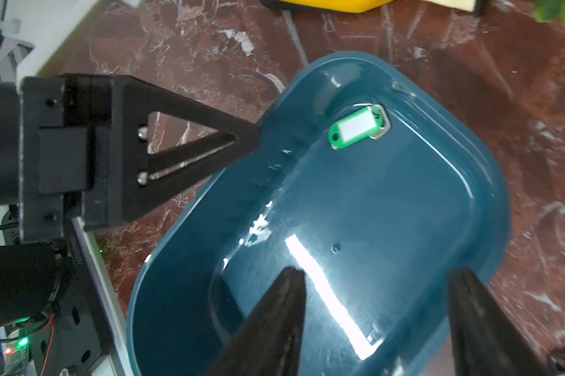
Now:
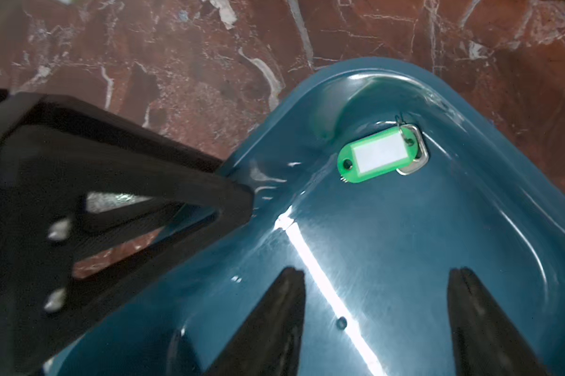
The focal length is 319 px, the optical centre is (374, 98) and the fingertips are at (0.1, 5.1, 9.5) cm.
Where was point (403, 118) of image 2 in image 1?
[371, 100]
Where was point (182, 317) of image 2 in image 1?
[219, 261]
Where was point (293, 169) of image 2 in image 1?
[296, 142]
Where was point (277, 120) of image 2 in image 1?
[284, 97]
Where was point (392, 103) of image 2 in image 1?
[363, 89]
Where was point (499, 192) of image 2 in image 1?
[439, 143]
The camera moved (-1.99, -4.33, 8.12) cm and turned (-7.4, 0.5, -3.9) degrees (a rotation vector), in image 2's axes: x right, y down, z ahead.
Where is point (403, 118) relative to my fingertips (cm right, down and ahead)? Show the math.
Same point in image 1: (371, 100)
Lens distortion: small
Without the rotation = (371, 100) rotated by (7.4, -0.5, 3.9) degrees = (369, 58)
Shift in y = 58 − 118 = -60 px
Pixels from centre = 58 − 98 = -40 px
Depth = (focal length × move down − pixels from centre × move ahead) ÷ shift = (319 × (-4.33) − (-40) × 8.12) ÷ (-60) = (-1381.27 − (-324.8)) ÷ (-60) = -1056.47 ÷ (-60) = 17.6 cm
Right of the camera = (x − centre x) × depth ÷ focal length = (403 − 374) × 17.6 ÷ 319 = 1.6 cm
Down from the camera = (y − centre y) × depth ÷ focal length = (118 − 98) × 17.6 ÷ 319 = 1.1 cm
From the fingertips = (right, down, depth) − fingertips = (1.6, 1.1, 17.6) − (0.1, 5.1, 9.5) = (1.5, -4.0, 8.1) cm
Would closing now pinch that exact spot? no
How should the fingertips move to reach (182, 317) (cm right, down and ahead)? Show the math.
Same point in image 1: (219, 261)
Lens distortion: small
Without the rotation = (219, 261) rotated by (7.4, -0.5, 3.9) degrees = (215, 202)
Shift in y = 202 − 317 = -115 px
Pixels from centre = 202 − 98 = 104 px
Depth = (focal length × move down − pixels from centre × move ahead) ÷ shift = (319 × (-4.33) − 104 × 8.12) ÷ (-115) = (-1381.27 − 844.48) ÷ (-115) = -2225.75 ÷ (-115) = 19.4 cm
Right of the camera ≈ -11.8 cm
Down from the camera ≈ 12.5 cm
From the fingertips = (right, down, depth) − fingertips = (-11.8, 12.5, 19.4) − (0.1, 5.1, 9.5) = (-11.9, 7.4, 9.9) cm
Would closing now pinch that exact spot? no
